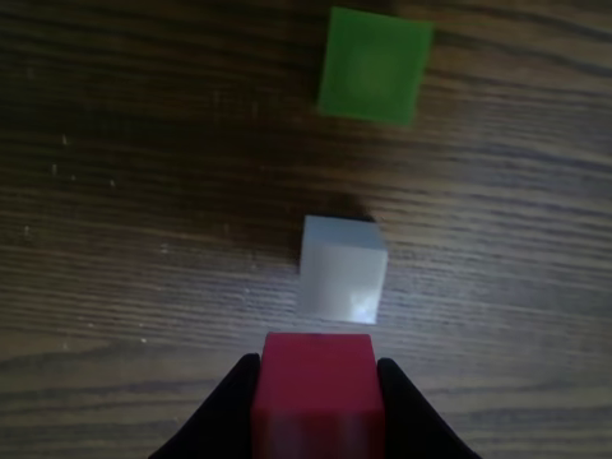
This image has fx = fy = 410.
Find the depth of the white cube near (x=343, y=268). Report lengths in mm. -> 123 millimeters
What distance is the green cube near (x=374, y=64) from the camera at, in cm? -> 10.5 centimeters
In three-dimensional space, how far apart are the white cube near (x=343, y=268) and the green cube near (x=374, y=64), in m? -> 0.057 meters
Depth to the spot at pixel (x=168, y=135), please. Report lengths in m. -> 0.140 meters
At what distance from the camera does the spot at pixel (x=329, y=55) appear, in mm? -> 104 millimeters
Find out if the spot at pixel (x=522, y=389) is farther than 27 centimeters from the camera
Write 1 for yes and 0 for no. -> 0
